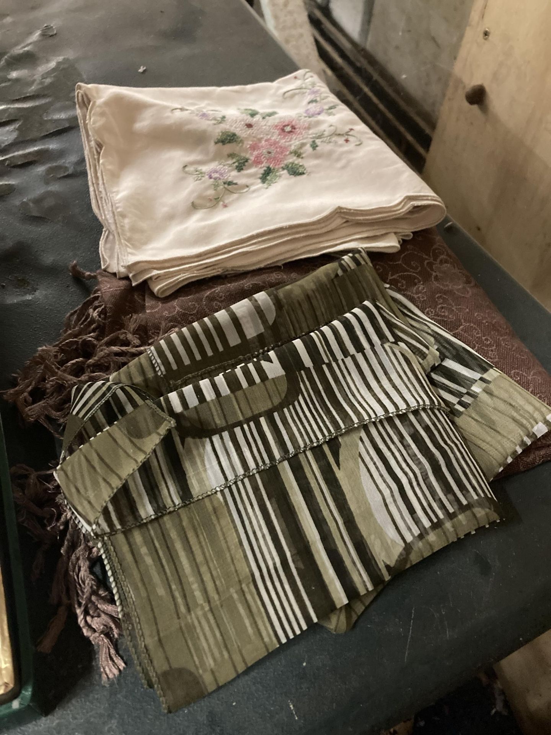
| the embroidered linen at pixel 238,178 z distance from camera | 508 mm |
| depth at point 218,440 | 388 mm |
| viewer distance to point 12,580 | 367 mm |
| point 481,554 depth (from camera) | 394 mm |
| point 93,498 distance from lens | 368 mm |
